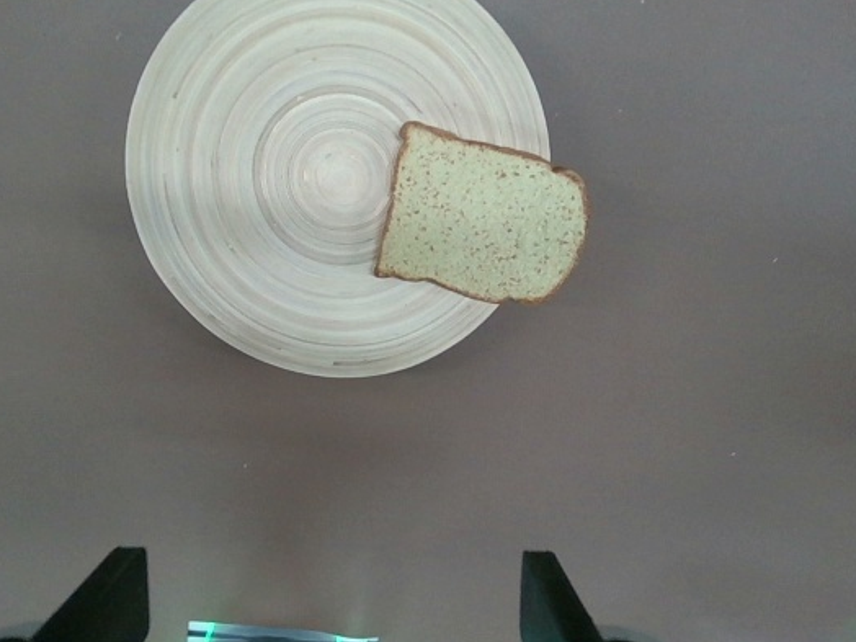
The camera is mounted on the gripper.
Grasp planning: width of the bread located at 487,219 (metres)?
My estimate is 0.140 metres.
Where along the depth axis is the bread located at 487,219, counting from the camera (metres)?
I'd estimate 0.454 metres.
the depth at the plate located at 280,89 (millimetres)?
Maybe 450 millimetres.
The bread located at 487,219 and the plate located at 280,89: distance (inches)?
Estimated: 6.9 inches.
